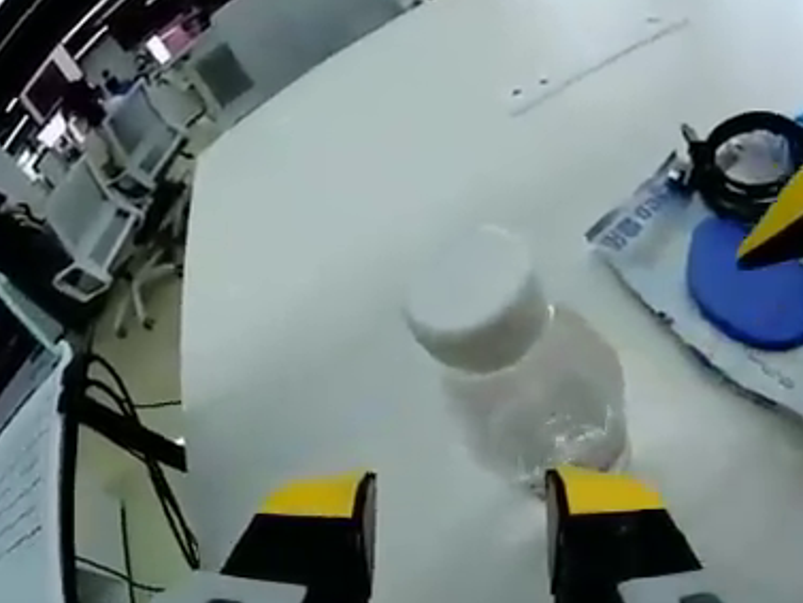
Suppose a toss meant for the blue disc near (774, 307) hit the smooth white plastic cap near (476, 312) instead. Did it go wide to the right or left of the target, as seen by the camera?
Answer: Left
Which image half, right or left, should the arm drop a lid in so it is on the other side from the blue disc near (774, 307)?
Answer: Left
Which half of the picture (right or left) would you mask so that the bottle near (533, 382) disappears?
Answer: Right
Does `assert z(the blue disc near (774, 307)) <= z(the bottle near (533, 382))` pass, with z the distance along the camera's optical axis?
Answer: No
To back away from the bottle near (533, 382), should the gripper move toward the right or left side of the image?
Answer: Left
